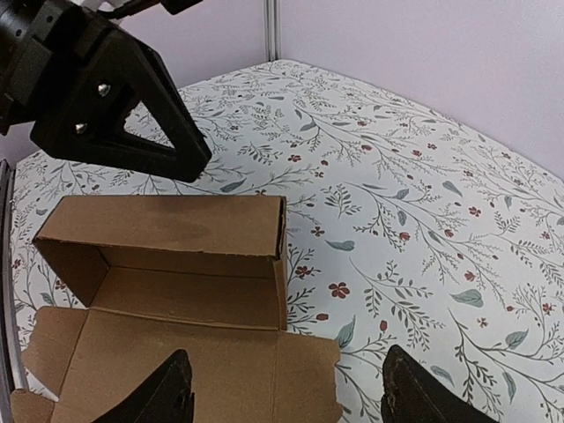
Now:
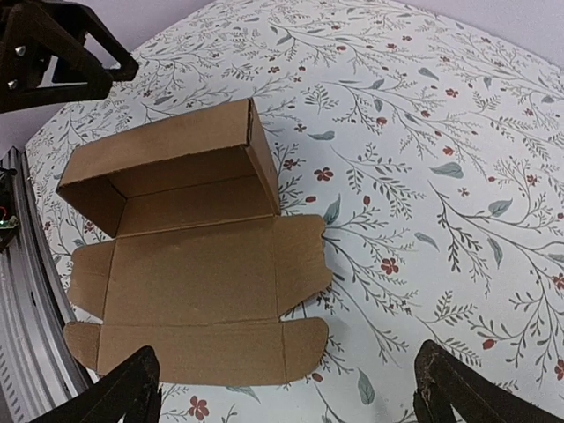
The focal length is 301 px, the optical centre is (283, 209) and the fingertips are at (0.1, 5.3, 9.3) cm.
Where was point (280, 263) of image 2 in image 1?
[281, 388]
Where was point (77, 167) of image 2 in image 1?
[63, 222]
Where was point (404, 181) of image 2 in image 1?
[424, 308]
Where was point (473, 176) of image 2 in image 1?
[492, 305]
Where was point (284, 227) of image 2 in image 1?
[290, 347]
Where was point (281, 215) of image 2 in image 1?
[287, 331]
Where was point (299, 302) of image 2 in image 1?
out of view
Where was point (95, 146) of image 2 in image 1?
[88, 203]
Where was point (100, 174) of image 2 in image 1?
[87, 241]
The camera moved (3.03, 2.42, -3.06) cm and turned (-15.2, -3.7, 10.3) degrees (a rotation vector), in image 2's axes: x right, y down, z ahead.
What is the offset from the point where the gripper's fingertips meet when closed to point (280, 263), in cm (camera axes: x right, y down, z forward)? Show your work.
Match in image 1: (281, 388)
Lens distortion: large, but it has little effect on this depth
Without the rotation = (281, 388) rotated by (15.2, 3.7, -10.3) degrees = (322, 290)
Shift in x = 322 − 280 = 42 px
Pixels from centre = 322 − 283 = 39 px
Depth = (focal length × move right − pixels from centre × move ahead) ÷ shift = (301 × 3.03 − 39 × (-3.06)) ÷ 42 = (912.03 − (-119.34)) ÷ 42 = 1031.37 ÷ 42 = 24.6 cm
Right of the camera = (x − centre x) × depth ÷ focal length = (280 − 283) × 24.6 ÷ 301 = -0.2 cm
Down from the camera = (y − centre y) × depth ÷ focal length = (263 − 209) × 24.6 ÷ 301 = 4.4 cm
Offset = (right, down, depth) − fingertips = (-0.2, 4.4, 24.6) − (0.1, 5.3, 9.3) = (-0.3, -0.9, 15.3) cm
Between the fingers? no
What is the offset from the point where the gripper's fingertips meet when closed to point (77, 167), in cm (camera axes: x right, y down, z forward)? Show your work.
Match in image 1: (63, 222)
Lens distortion: too large to triangulate
Depth by eye ≈ 21.4 cm
Right of the camera ≈ -17.5 cm
Down from the camera ≈ -3.6 cm
Offset = (right, down, depth) − fingertips = (-17.5, -3.6, 21.4) − (0.1, 5.3, 9.3) = (-17.6, -8.9, 12.1) cm
Between the fingers? no
